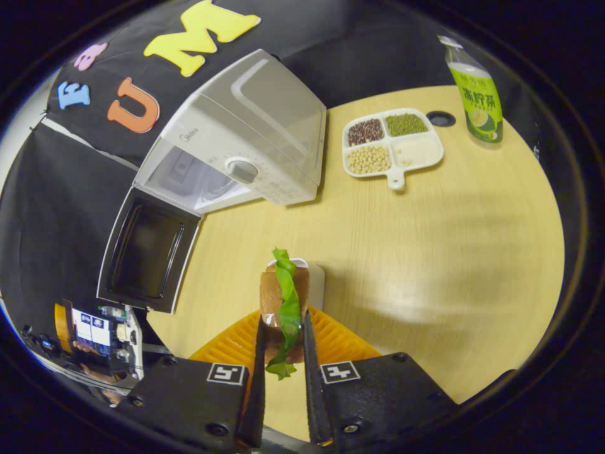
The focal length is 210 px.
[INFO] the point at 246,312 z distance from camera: 0.301 m.
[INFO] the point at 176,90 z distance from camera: 0.445 m.
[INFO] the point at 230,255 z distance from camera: 0.395 m.
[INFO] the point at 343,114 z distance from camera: 0.377 m.
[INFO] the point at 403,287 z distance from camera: 0.190 m.
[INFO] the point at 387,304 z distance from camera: 0.191 m.
